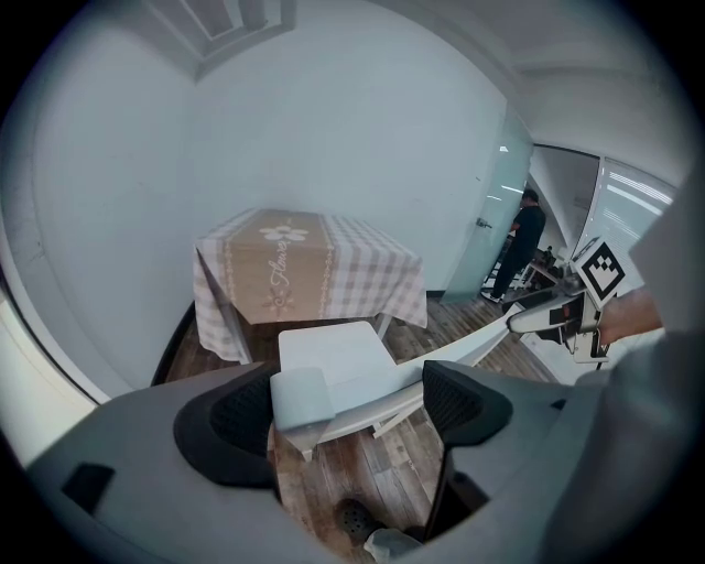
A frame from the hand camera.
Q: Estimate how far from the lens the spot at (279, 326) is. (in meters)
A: 1.096 meters.
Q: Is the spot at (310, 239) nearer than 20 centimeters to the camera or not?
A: No.
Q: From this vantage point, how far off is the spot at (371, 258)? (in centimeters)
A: 56.8 centimeters.
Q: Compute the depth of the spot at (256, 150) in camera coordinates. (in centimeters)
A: 73.1 centimeters.
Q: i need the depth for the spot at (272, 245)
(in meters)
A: 0.454 meters.
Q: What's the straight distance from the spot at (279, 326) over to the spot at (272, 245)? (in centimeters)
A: 82.7 centimeters.
